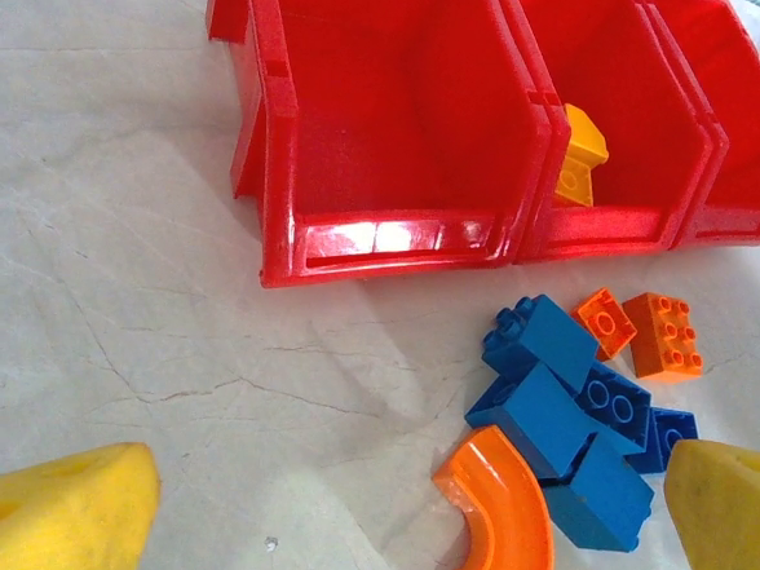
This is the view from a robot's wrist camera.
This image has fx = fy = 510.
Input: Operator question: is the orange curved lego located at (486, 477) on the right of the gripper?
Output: yep
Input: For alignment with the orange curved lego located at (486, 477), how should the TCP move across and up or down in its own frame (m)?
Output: 0.033m to the right, 0.097m down
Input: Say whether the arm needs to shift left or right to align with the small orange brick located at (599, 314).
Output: right
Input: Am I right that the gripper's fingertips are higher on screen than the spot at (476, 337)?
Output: nope
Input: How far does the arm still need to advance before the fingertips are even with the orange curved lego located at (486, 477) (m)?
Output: 0.087m
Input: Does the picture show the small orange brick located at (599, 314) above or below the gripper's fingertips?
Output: above
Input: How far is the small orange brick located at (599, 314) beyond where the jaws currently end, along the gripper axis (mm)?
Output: 176mm
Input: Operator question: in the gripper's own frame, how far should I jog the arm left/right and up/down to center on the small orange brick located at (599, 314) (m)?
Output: 0.107m to the right, 0.069m down
